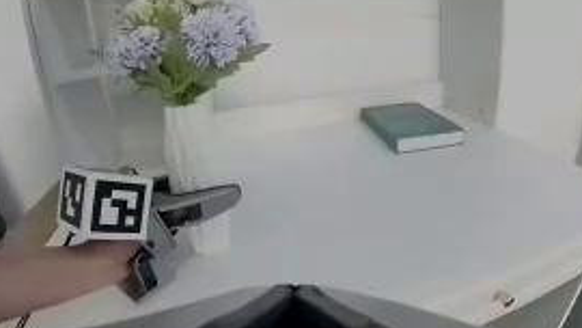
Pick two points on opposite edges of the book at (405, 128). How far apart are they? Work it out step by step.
Real size ≈ 20.1 cm
Opposite edges: (372, 131), (456, 124)
Size in the image = sqrt((456 - 372)^2 + (131 - 124)^2) = 84 px
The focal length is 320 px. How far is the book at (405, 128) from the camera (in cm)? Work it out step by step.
Distance from the camera = focal length * real size / size in the image = 320 * 20.1 / 84 = 76.6 cm
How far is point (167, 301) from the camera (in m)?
0.355
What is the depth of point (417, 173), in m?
0.604
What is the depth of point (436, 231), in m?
0.447
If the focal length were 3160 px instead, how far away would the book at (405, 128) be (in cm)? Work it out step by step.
Distance from the camera = focal length * real size / size in the image = 3160 * 20.1 / 84 = 756.1 cm
